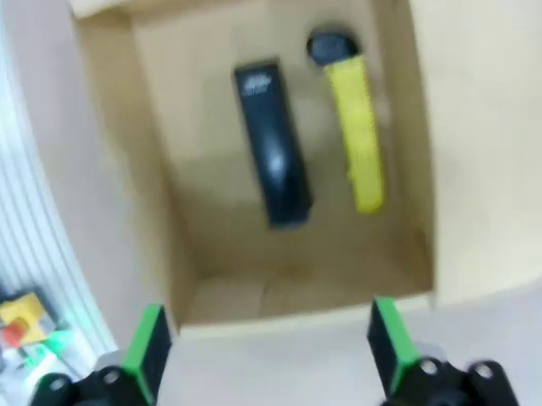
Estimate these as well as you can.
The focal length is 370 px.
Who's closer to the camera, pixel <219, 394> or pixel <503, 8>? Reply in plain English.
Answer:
In the depth comparison of pixel <219, 394> and pixel <503, 8>, the closer one is pixel <503, 8>.
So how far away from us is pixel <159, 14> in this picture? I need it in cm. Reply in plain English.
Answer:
Looking through the camera, pixel <159, 14> is about 24.8 centimeters away.
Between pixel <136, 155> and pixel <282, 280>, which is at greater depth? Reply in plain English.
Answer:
Of pixel <136, 155> and pixel <282, 280>, the camera is farther from pixel <282, 280>.
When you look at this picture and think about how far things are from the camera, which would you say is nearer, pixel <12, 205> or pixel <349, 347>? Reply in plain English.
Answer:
Looking at pixel <12, 205> and pixel <349, 347>, the camera sits closer to pixel <349, 347>.
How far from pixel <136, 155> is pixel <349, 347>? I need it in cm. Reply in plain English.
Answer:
Measured in 3D, the distance from pixel <349, 347> to pixel <136, 155> is 27.1 centimeters.
